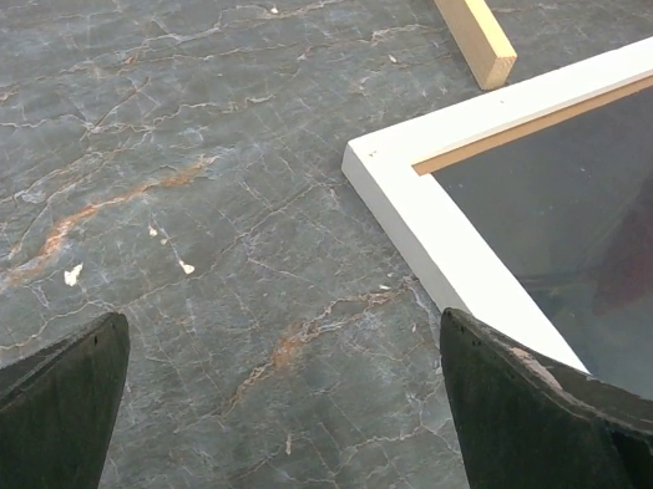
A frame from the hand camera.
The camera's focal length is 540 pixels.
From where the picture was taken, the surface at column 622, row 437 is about 7 centimetres away.
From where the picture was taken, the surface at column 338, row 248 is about 24 centimetres away.
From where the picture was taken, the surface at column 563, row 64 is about 34 centimetres away.
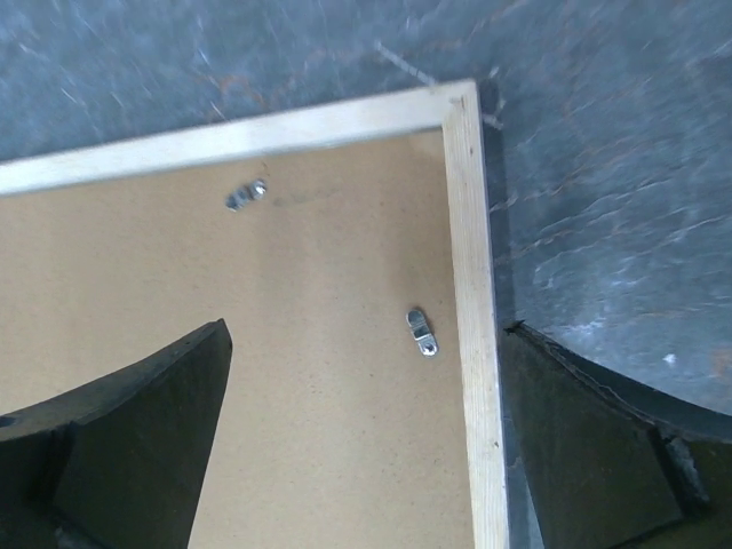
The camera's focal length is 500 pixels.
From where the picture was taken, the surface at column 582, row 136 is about 20 centimetres away.
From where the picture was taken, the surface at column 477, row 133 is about 21 centimetres away.
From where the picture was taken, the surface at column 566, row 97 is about 21 centimetres away.
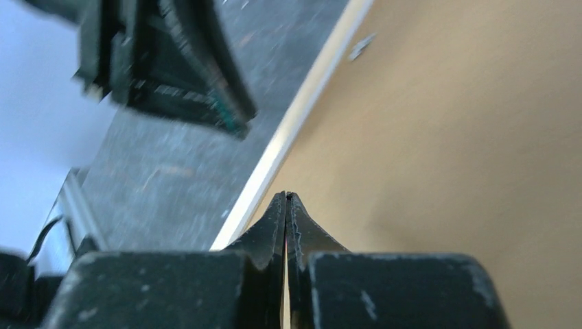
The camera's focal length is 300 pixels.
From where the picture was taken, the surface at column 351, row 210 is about 21 centimetres away.
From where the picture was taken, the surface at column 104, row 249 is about 42 centimetres away.
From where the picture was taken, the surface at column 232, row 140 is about 31 centimetres away.
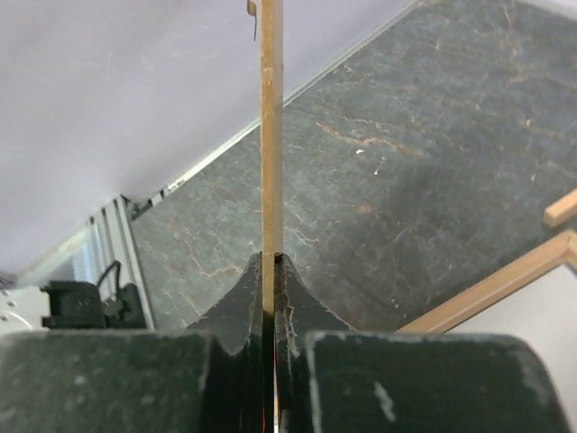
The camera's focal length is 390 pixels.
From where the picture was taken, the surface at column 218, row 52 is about 65 centimetres away.
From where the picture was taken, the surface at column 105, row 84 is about 60 centimetres away.
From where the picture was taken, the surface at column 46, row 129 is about 61 centimetres away.
